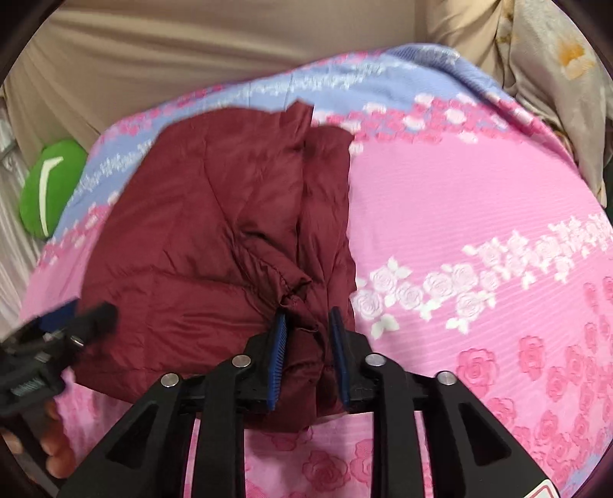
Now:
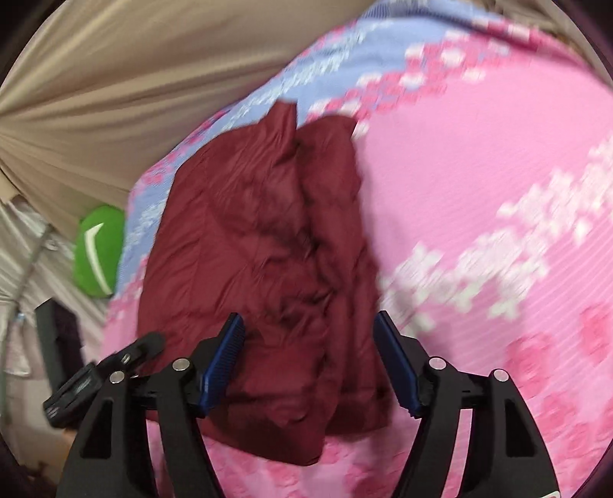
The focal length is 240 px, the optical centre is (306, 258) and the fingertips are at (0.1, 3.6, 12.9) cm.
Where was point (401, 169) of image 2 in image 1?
[387, 193]
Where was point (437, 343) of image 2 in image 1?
[399, 342]
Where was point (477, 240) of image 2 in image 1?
[442, 267]
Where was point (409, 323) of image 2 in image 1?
[378, 322]
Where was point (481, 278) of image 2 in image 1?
[442, 296]
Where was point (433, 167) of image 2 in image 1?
[415, 200]
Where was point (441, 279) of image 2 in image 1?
[409, 291]
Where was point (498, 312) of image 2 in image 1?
[453, 326]
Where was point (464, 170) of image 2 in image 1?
[441, 210]
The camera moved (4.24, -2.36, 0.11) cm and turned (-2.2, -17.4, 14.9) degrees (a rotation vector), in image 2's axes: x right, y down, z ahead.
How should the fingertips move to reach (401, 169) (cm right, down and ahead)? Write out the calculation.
Match in image 1: (387, 193)
Lens distortion: too large to triangulate
Depth by eye ≈ 20.5 cm
Right of the camera ≈ 9.1 cm
Down from the camera ≈ -8.5 cm
From the fingertips = (right, down, depth) - fingertips = (9.1, -8.5, 20.5) - (0.1, 3.6, 12.9) = (9.0, -12.1, 7.6) cm
Between the fingers? no
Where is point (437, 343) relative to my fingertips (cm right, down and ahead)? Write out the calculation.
Match in image 1: (399, 342)
Lens distortion: large, but it mostly cancels out here
Without the rotation = (399, 342) rotated by (2.2, 17.4, -14.9) degrees = (518, 306)
Parallax in x = 518 - 437 = 81 px
Pixels from centre = 518 - 306 = 212 px
Depth = (focal length · move right - pixels from centre · move ahead) / parallax = (240 · 4.24 - 212 · 0.11) / 81 = (1017.6 - 23.32) / 81 = 994.28 / 81 = 12.3 cm
Right of the camera ≈ 8.0 cm
Down from the camera ≈ 5.2 cm
From the fingertips = (right, down, depth) - fingertips = (8.0, 5.2, 12.3) - (0.1, 3.6, 12.9) = (7.9, 1.6, -0.6) cm
Between the fingers? no
